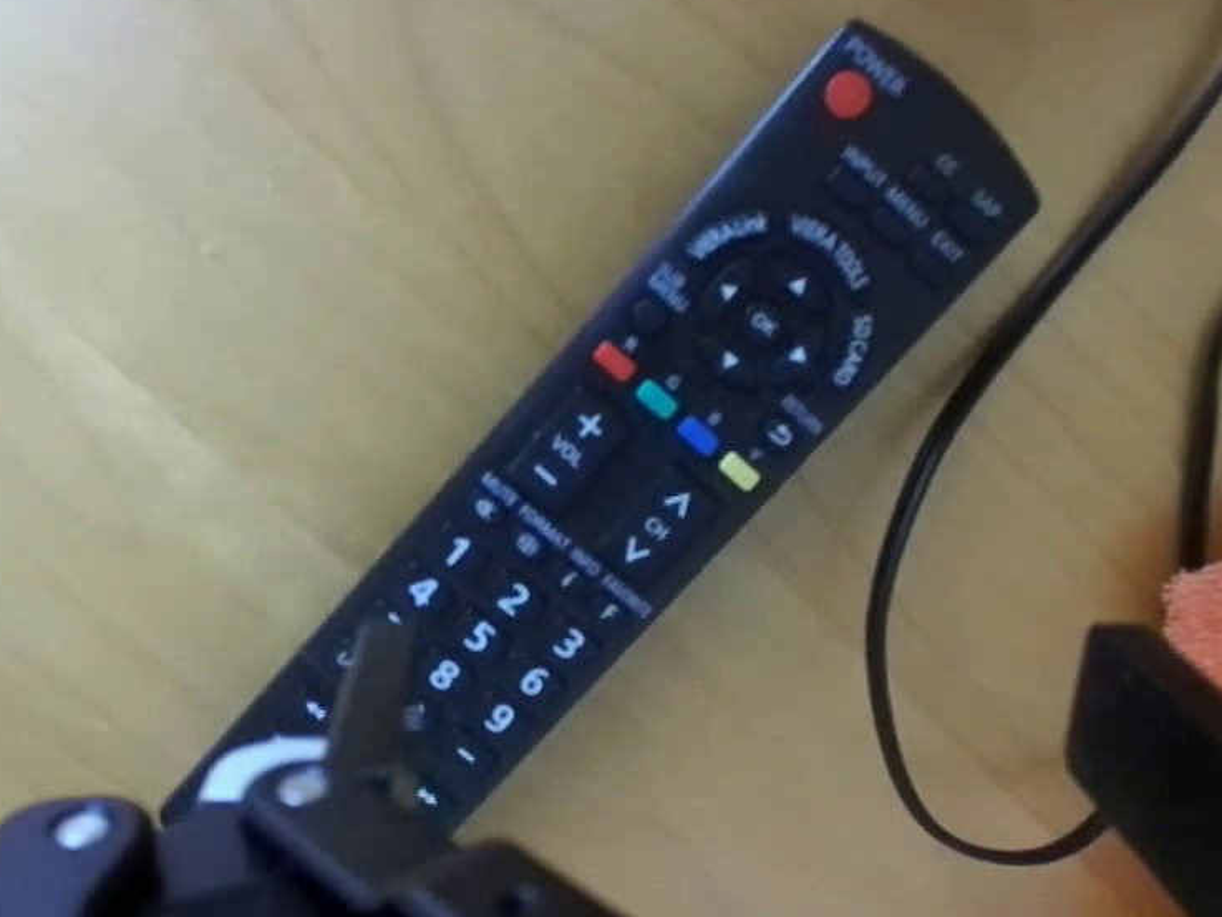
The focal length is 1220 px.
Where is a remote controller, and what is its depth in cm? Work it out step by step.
Location: (871, 194)
Opposite edges: (512, 409), (693, 575)
Size in the image = √((693 - 512)² + (575 - 409)²) = 246 px
Actual size ≈ 4.7 cm
Depth = focal length × actual size / size in the image = 1220 × 4.7 / 246 = 23.3 cm
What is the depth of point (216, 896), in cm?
11.1
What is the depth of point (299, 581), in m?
0.26
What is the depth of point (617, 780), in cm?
27.1
